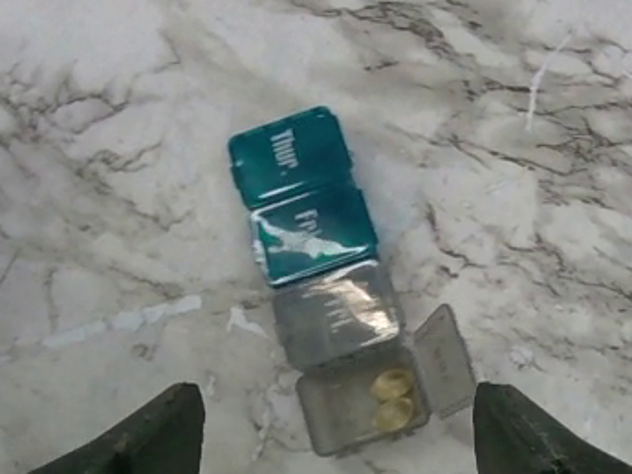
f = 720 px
Report the depth value at the spot at (444, 273). [millimetres] Tell me briefly.
Roughly 250 mm.
Calculate the distance from the spot at (21, 299) to the spot at (70, 220). [millimetres] Tell me briefly.
Roughly 35 mm in a straight line.
For the log: distance between the spot at (433, 32) and the spot at (165, 189), in millimetres? Tell me briefly.
Best guess: 117 mm.
Check whether the distance from the camera to the spot at (21, 299) exceeds 400 mm. Write 1 for yes and 0 for no.
0
How far does the camera sit from the spot at (451, 288), in millimetres? Answer in a sentence.
It's about 247 mm away.
Say whether the spot at (70, 220) is located less than 200 mm from the camera that shot this. Write 1 for yes and 0 for no.
0
Guess how far the spot at (165, 189) is from the lens. [millimetres] Tell me briefly.
Roughly 281 mm.
Could you estimate how far the spot at (250, 182) is from the camera, in millimetres? Tell me briefly.
Approximately 250 mm.
